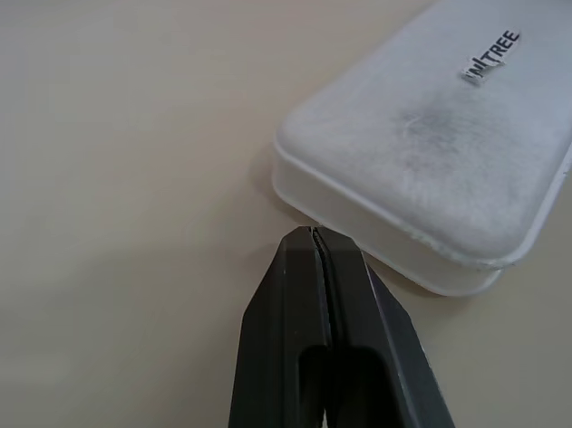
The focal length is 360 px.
Give the depth of the point at 466,132 relative to the camera. Roughly is fine. Say it as you would aloud. Answer: one hundred fourteen millimetres
What is the depth value of the point at 340,244? Roughly is fine. Say it as you would aloud. Answer: seventy-nine millimetres
How far back is the point at 473,256 relative to the point at 362,299, as seen by the camera? Roughly is fine. Say it as you would aloud. Answer: twenty-four millimetres
Along the camera's viewing axis, how much farther is the point at 494,39 than the point at 489,176? Roughly is fine. Say it as you would aloud. Answer: forty-two millimetres
Estimate how far from the lens the point at 412,147 is. Roughly is fine. Say it as you would aloud. Answer: one hundred nine millimetres
What is the true 3D distance from the point at 466,132 to the point at 473,256? Roughly is fine. Say it as you would aloud. Answer: forty-seven millimetres
